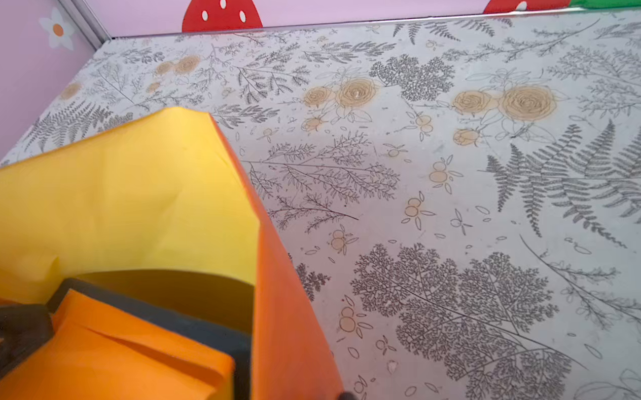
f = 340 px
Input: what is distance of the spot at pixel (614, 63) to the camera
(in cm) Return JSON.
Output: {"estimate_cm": 32.3}
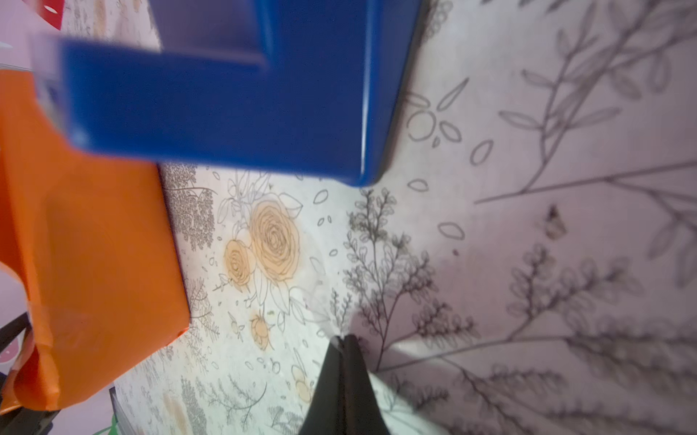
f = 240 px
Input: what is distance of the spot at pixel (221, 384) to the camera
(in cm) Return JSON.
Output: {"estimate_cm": 18.6}
